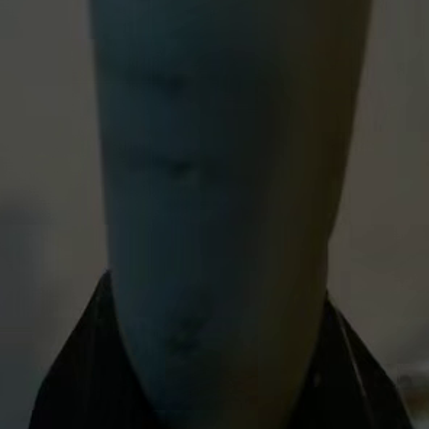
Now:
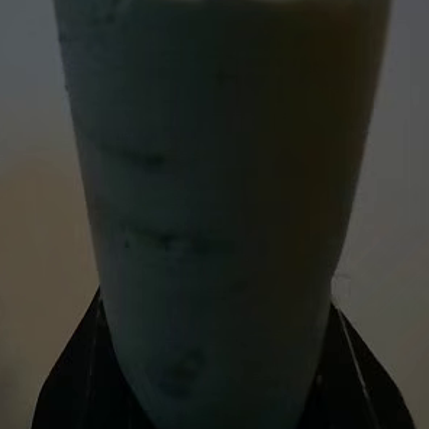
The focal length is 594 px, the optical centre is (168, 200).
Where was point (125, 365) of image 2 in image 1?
on the gripper
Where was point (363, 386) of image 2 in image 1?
on the gripper
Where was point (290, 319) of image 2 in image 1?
on the gripper
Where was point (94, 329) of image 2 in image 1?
on the gripper
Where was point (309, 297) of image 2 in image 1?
on the gripper
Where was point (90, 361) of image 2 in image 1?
on the gripper
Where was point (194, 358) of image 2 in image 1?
on the gripper
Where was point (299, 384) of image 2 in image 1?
on the gripper
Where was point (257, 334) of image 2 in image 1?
on the gripper
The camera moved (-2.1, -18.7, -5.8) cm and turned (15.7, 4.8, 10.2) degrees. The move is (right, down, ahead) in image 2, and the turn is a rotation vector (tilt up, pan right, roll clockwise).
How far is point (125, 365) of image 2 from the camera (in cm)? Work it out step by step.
In image 1: it moves with the camera, so can't triangulate
Estimated depth: about 6.7 cm
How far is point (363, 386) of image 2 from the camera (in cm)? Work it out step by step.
In image 1: it moves with the camera, so can't triangulate
Estimated depth: about 6.9 cm
